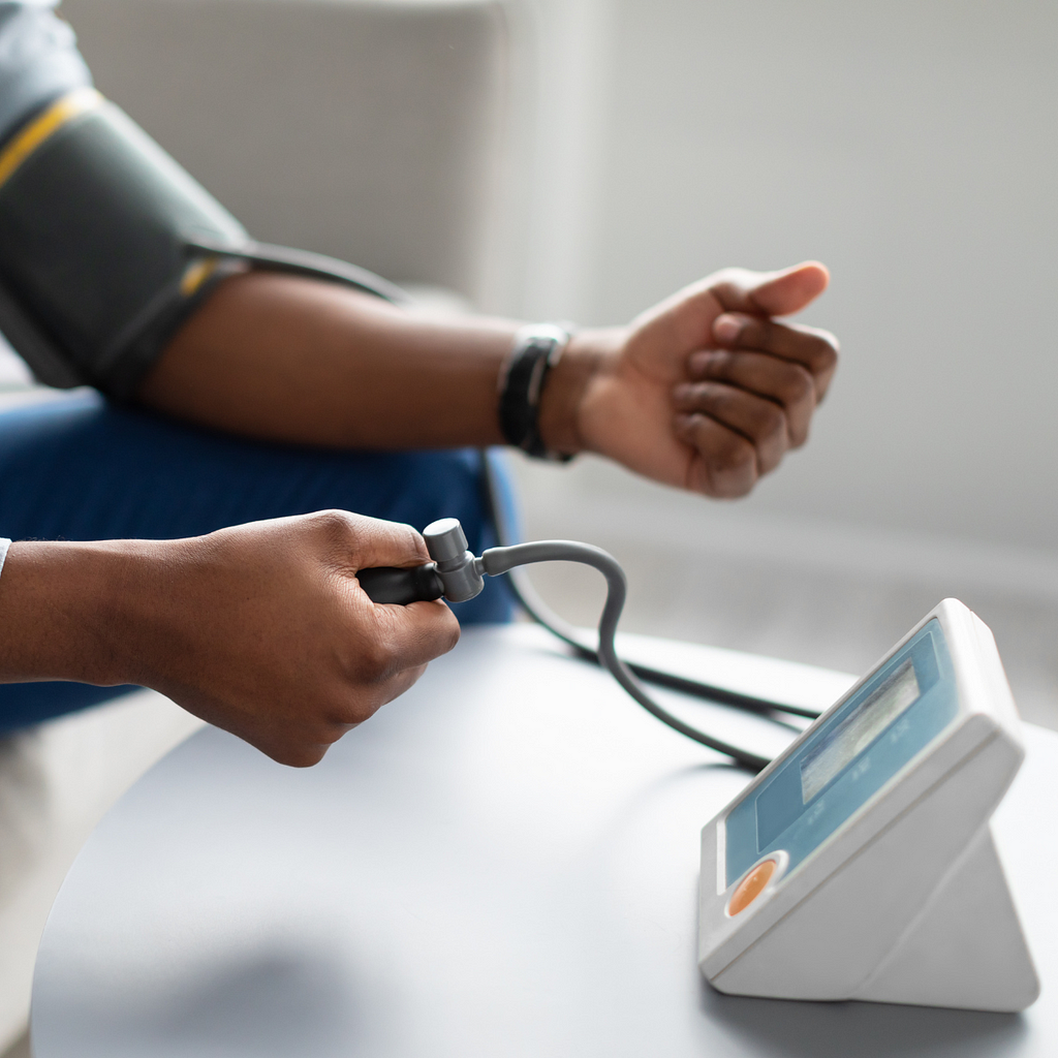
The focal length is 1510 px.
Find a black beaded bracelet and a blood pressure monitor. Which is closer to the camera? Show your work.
Black beaded bracelet: at (529, 387), depth ~ 72.4 cm
Blood pressure monitor: at (879, 843), depth ~ 44.0 cm
Compare the depths: 44.0 < 72.4
Closer to the camera: blood pressure monitor
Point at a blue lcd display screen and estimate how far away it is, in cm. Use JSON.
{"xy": [848, 755], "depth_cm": 47.2}
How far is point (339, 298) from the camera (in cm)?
78.7
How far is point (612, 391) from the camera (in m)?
0.716
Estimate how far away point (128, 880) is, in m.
0.499
